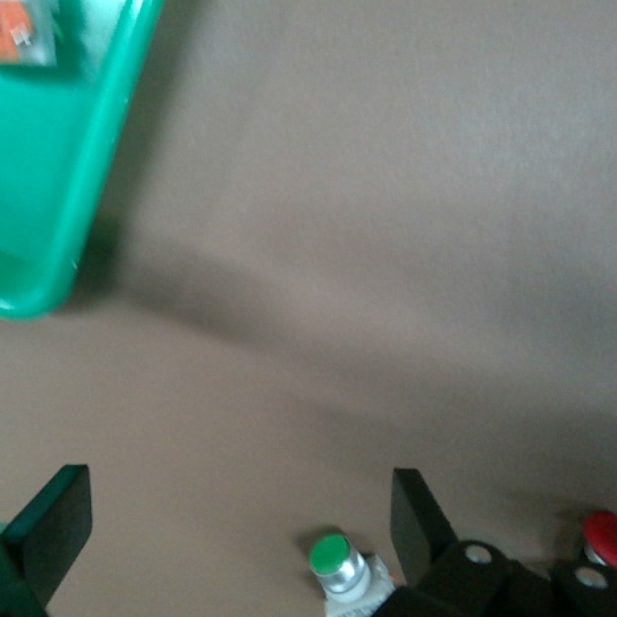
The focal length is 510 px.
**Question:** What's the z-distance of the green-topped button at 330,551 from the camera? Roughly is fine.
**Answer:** The green-topped button at 330,551 sits about 11 inches away.

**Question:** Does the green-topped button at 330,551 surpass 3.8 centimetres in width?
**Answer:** No

